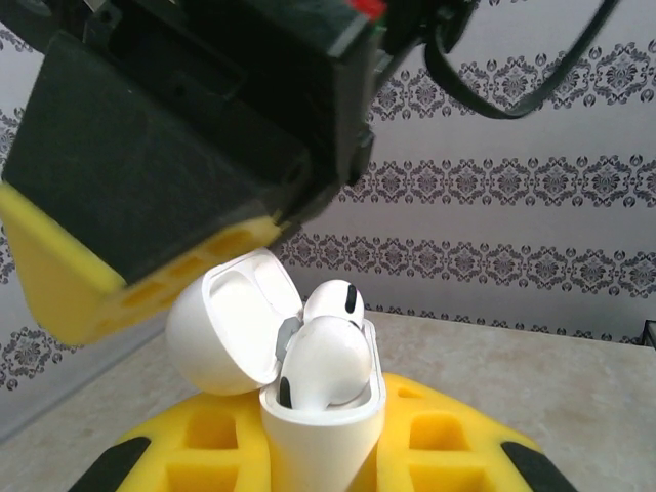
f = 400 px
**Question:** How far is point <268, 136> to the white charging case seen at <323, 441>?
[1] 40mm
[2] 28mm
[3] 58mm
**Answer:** [3]

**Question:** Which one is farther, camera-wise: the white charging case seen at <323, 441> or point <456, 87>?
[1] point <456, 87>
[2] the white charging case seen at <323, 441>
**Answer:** [1]

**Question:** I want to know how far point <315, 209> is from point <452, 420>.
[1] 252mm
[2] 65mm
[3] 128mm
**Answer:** [2]

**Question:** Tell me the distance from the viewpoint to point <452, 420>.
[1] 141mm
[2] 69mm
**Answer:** [2]

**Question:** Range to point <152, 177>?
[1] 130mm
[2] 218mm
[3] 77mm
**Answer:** [3]

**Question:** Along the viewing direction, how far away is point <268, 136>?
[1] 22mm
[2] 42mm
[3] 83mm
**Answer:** [3]

